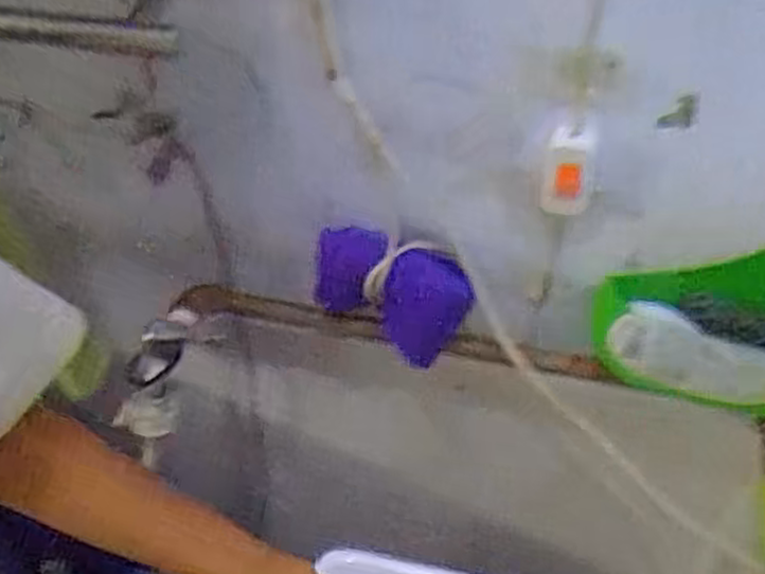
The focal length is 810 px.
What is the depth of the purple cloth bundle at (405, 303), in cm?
70.1
